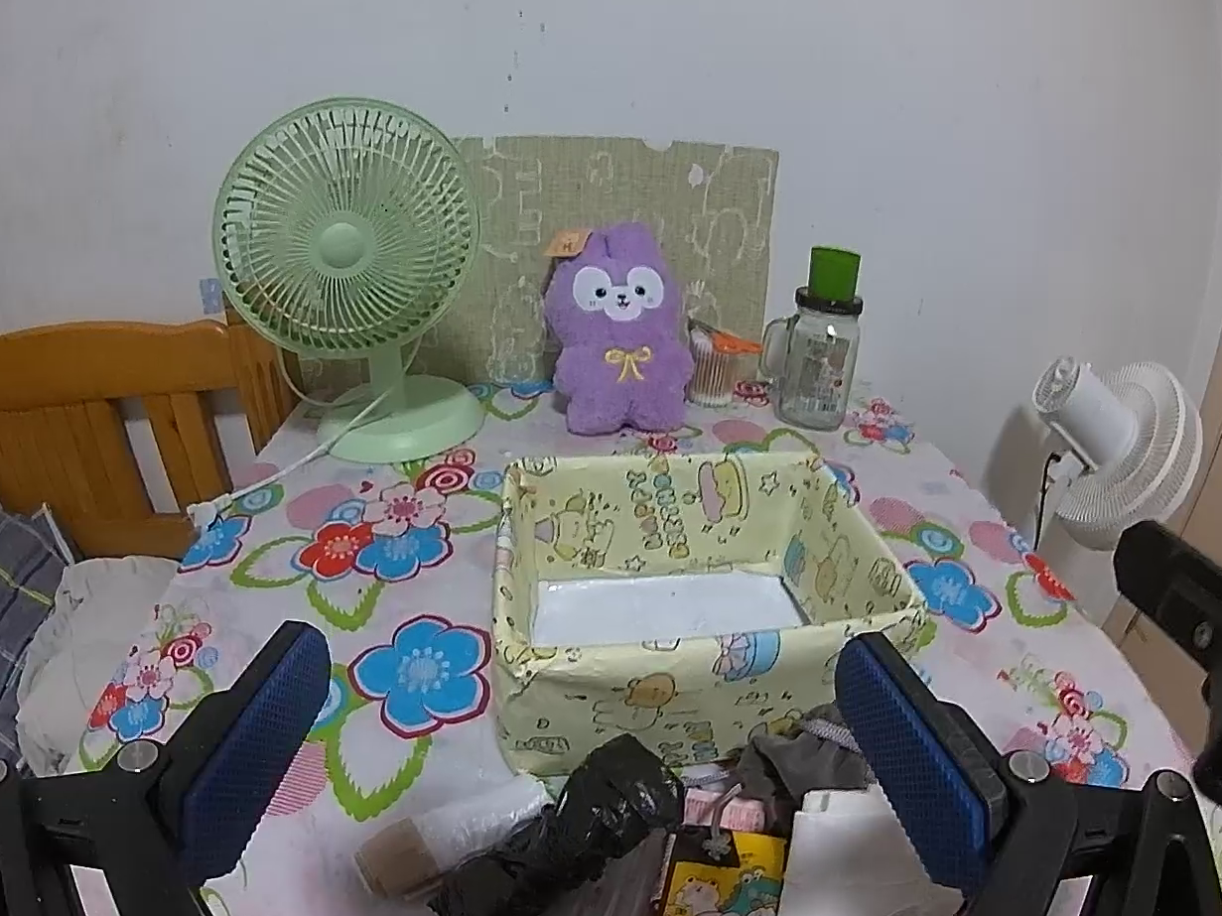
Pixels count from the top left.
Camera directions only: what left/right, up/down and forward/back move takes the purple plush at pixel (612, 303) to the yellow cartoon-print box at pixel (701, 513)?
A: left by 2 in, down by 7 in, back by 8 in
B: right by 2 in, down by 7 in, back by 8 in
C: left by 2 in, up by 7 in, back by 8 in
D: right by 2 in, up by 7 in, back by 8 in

B

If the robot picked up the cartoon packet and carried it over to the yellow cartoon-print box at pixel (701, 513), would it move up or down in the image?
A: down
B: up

B

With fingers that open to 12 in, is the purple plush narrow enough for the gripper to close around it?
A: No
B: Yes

B

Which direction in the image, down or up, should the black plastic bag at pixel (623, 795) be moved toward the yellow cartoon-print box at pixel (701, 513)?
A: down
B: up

B

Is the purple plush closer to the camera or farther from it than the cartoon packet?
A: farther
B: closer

A

